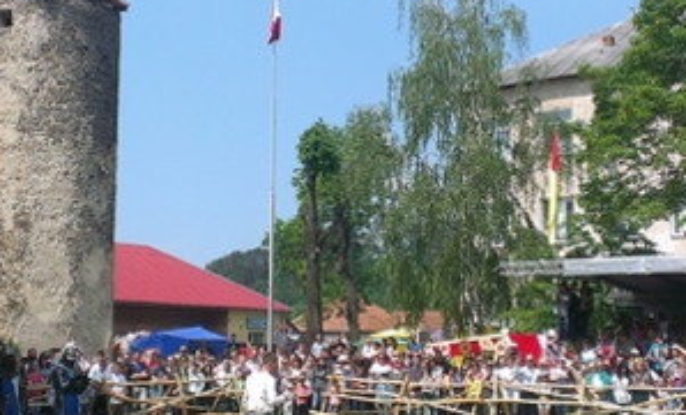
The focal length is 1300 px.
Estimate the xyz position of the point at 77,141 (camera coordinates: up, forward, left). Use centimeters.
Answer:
(166, 3297, 673)

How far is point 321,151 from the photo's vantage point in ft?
187

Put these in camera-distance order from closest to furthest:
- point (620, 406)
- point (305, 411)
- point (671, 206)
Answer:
point (620, 406) → point (305, 411) → point (671, 206)

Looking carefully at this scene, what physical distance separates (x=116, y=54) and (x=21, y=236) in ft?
17.9

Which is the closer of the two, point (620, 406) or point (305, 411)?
point (620, 406)

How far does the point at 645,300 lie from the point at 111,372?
14.9m

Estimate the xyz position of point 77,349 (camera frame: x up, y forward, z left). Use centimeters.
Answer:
(-326, 3007, 612)

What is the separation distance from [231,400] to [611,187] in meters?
14.3

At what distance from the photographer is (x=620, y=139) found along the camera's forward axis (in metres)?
37.1

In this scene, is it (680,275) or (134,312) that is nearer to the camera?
(680,275)

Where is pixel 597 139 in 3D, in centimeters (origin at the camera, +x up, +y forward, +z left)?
(196, 3756, -734)

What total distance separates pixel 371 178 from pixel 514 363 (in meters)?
15.9

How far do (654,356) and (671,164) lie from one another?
10.4 meters

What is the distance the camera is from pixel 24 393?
23257mm

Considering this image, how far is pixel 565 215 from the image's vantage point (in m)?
43.0

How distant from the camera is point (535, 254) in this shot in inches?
1563

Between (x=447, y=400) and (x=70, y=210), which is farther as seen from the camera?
(x=70, y=210)

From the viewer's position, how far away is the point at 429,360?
2816 centimetres

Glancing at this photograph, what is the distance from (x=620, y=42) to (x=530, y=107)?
16771 mm

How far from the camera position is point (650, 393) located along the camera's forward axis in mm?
24308

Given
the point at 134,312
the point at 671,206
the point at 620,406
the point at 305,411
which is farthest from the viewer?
the point at 134,312

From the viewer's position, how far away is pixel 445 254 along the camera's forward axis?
131 ft

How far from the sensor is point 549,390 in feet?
82.0
